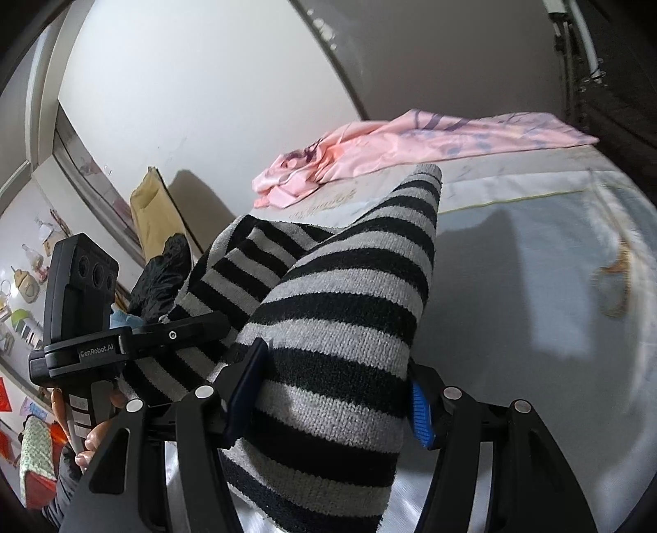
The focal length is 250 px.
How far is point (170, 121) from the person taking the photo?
2.663 ft

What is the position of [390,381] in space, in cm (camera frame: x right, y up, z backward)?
(2.2, -3.7, -8.4)

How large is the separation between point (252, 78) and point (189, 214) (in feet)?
2.850

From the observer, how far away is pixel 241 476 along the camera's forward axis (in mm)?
79

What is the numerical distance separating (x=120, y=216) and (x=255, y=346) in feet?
9.548

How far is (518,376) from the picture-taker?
5.90 inches

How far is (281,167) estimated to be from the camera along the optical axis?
67.6cm

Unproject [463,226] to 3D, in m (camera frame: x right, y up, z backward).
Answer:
(0.178, 0.069, -0.298)

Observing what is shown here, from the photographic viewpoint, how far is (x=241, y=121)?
0.793 m

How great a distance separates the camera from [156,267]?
89.9 cm

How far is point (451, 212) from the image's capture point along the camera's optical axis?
0.331m

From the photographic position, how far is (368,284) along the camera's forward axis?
0.105m

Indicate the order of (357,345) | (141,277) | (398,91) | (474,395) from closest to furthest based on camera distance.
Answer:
(357,345), (474,395), (398,91), (141,277)

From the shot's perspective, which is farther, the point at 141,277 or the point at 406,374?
the point at 141,277

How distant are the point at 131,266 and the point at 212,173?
1985 millimetres

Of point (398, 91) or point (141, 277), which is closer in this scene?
point (398, 91)

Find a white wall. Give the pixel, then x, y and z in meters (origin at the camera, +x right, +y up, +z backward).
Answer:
[197, 94], at (-0.531, 0.739, -0.704)
